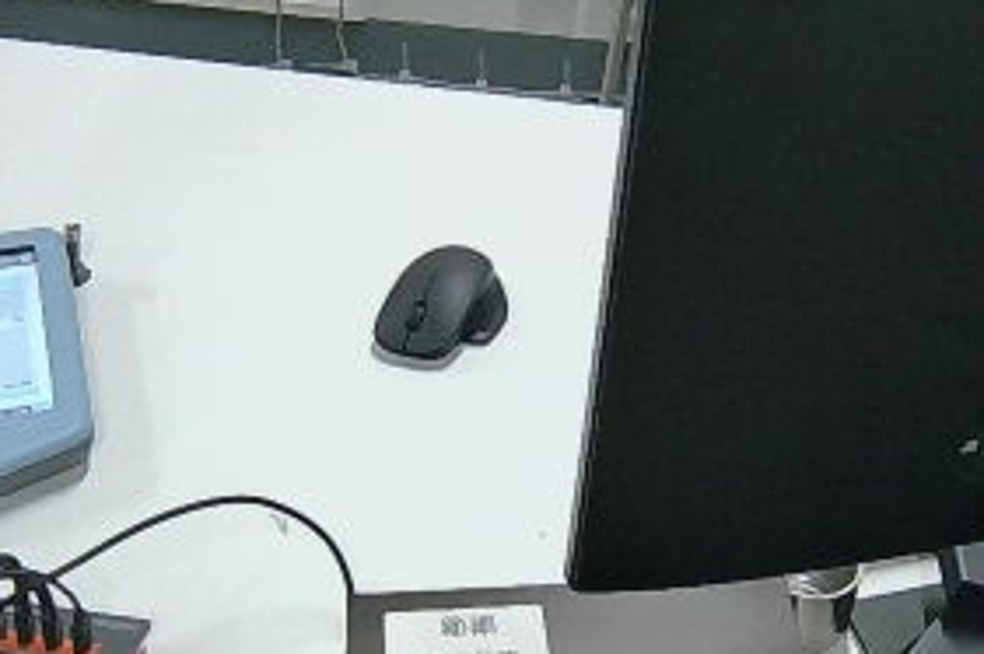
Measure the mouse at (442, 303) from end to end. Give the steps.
Physical size ≈ 8.9 cm
Edge pixels: (377, 339), (494, 276)
Size in pixels = sqrt((494 - 377)^2 + (339 - 276)^2) = 133 px
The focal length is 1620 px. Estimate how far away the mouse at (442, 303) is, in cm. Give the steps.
Distance from the camera = focal length * physical size / size in pixels = 1620 * 8.9 / 133 = 108.4 cm
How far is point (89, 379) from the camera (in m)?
1.023
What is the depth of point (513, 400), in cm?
103.0
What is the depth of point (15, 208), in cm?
114.2
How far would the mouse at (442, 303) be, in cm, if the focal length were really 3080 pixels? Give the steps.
Distance from the camera = focal length * physical size / size in pixels = 3080 * 8.9 / 133 = 206.1 cm
